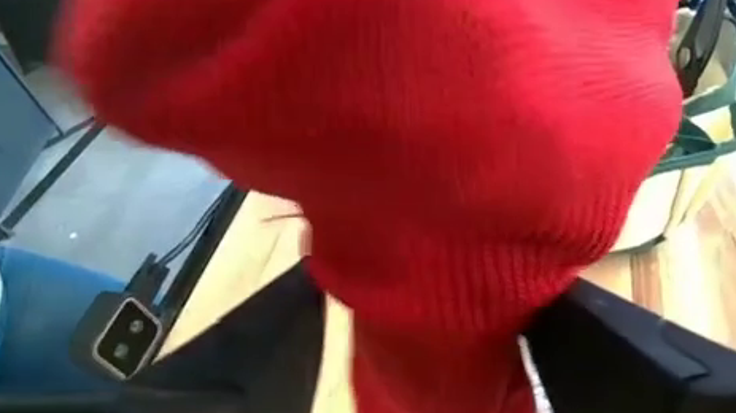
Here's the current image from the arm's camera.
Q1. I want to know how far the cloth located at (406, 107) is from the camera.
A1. ~0.062 meters

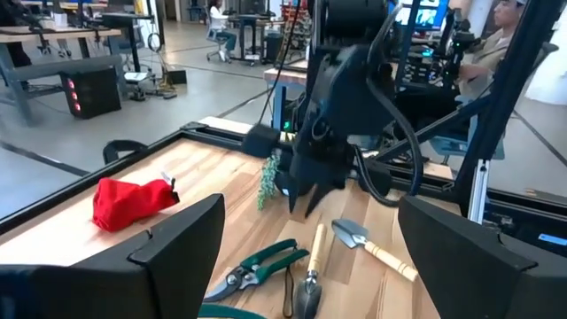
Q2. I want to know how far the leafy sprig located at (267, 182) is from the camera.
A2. ~0.610 meters

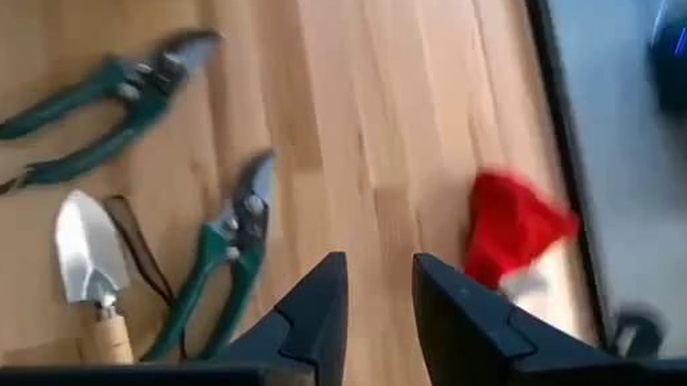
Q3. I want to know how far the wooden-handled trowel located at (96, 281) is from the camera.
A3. ~0.265 meters

